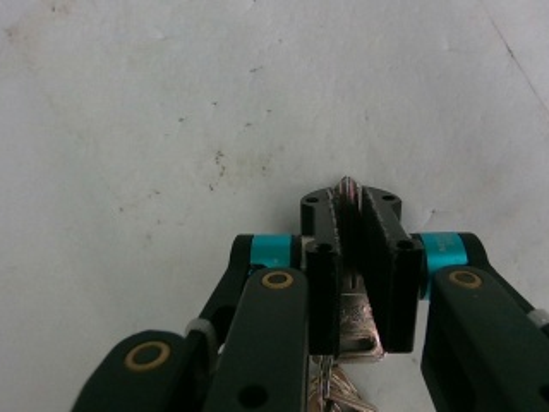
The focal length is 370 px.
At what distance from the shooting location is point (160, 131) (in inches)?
4.57

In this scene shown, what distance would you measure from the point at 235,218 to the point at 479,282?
0.229 feet

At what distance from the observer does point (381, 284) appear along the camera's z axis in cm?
7.9

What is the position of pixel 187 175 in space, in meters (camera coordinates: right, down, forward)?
(-0.026, -0.009, 0.116)

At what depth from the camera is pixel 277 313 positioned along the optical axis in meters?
0.062

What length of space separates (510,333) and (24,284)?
0.133m

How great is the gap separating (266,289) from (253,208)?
0.048 metres

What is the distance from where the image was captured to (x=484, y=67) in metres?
0.103

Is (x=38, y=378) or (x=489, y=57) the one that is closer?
(x=489, y=57)

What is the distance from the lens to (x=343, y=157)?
11.0cm

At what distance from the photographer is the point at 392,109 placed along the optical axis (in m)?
0.107

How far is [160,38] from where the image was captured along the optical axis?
0.115 meters

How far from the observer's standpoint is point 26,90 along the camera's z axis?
121mm

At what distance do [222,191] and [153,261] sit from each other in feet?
0.099

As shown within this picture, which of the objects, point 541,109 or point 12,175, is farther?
point 12,175

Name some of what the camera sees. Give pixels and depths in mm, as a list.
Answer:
- key (355, 327): 91 mm

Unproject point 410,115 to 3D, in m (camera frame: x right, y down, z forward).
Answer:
(0.040, -0.027, 0.107)
